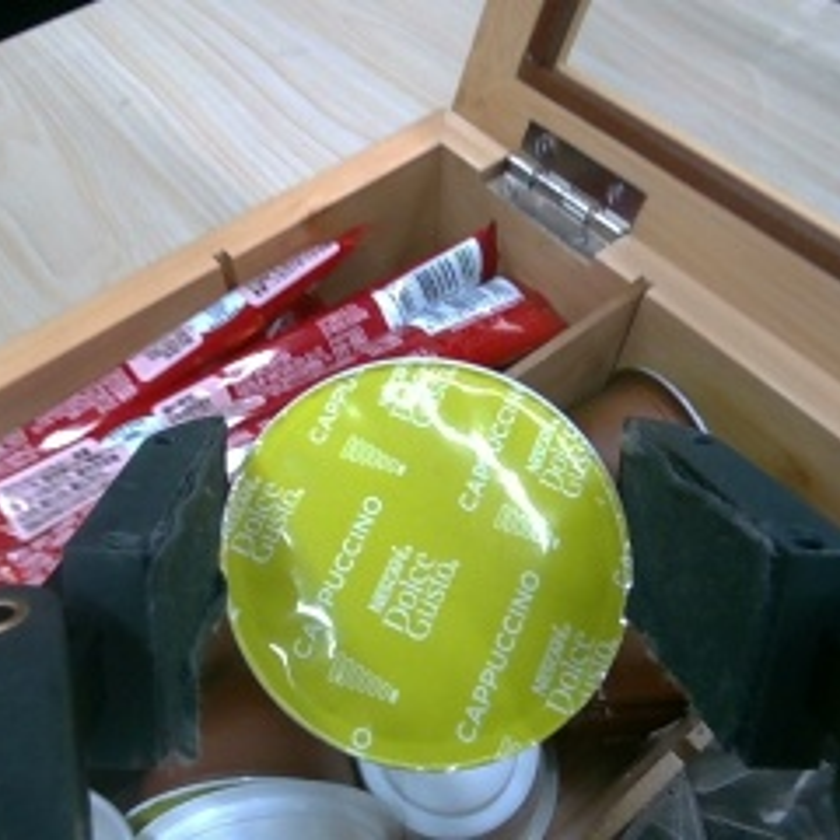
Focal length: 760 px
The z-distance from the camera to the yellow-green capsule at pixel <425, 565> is 8.3 centimetres.
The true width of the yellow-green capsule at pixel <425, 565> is 4.6 centimetres.
